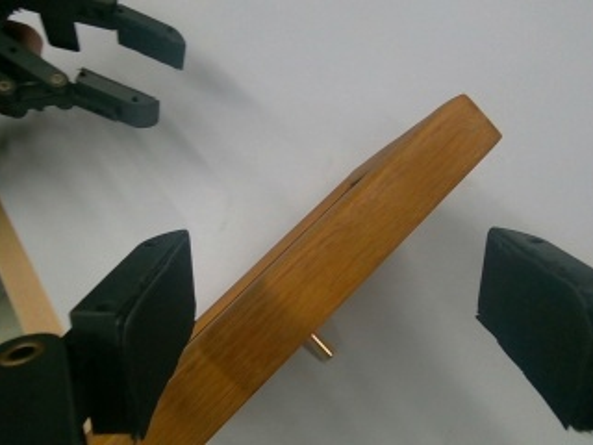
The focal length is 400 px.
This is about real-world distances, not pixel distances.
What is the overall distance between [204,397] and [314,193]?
16.4cm

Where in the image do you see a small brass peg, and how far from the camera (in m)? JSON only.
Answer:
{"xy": [319, 349], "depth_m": 0.205}

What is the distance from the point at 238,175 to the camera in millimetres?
260

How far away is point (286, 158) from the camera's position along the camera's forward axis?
259mm

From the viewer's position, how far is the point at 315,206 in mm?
238

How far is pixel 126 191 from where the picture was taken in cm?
26.8

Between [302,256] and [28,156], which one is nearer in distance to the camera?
[302,256]

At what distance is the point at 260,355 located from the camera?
0.105 meters

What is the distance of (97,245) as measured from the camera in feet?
0.838

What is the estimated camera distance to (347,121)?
10.35 inches

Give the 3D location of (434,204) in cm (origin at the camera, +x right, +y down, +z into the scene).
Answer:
(4.0, -0.5, 11.6)

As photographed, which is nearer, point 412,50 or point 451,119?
point 451,119

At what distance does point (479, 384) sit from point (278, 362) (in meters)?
0.133

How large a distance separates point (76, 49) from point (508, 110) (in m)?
0.272

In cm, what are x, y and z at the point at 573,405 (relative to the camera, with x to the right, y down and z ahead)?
(4.7, 3.1, 6.7)

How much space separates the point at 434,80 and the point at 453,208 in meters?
0.094

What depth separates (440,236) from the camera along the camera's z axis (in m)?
0.223

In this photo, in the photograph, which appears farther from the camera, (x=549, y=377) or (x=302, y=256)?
(x=302, y=256)
